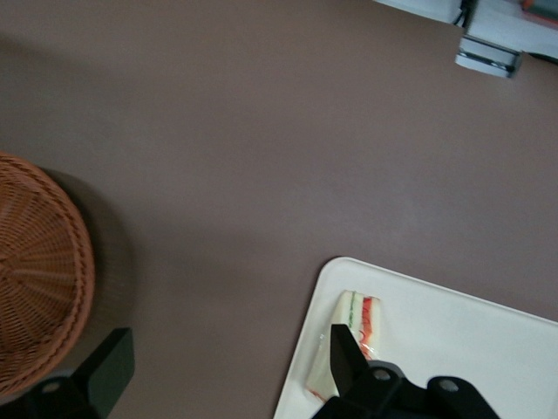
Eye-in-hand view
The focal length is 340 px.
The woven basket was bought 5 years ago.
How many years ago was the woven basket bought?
5 years ago
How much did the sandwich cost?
I can't tell the sandwich's price from the photo.
Report the depth value at the point at x=64, y=398.
93 millimeters.
For this image, determine the depth of the point at x=184, y=132.
444 millimeters.
What distance is the point at x=408, y=296 from the camera at?
444 millimeters.
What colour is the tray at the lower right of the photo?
The tray is white.
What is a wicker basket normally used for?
It is normally used for holding or carrying things such as bread or fruit.
For this image, determine the depth of the tray near x=453, y=340.
445 millimeters.
